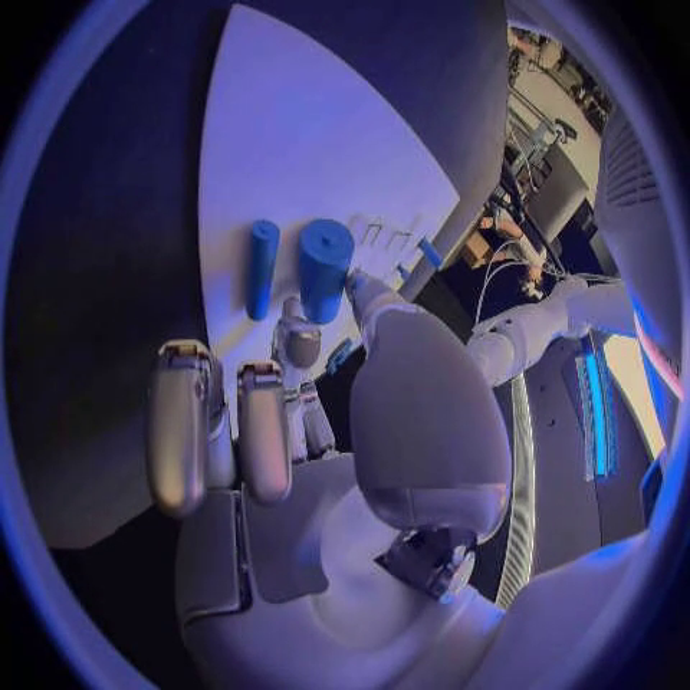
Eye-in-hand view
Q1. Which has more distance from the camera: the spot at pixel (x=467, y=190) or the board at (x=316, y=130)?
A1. The more distant is the spot at pixel (x=467, y=190).

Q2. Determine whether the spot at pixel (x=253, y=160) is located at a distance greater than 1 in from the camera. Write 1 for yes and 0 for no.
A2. 1

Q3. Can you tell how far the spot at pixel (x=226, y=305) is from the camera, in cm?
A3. It's 10.5 cm away.

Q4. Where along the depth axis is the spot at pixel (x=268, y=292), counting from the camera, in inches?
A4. About 4.0 in from the camera.

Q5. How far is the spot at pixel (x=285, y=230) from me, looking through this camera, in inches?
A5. I'd say 4.0 in.

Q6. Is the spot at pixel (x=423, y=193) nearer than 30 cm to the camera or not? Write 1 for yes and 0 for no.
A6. 1

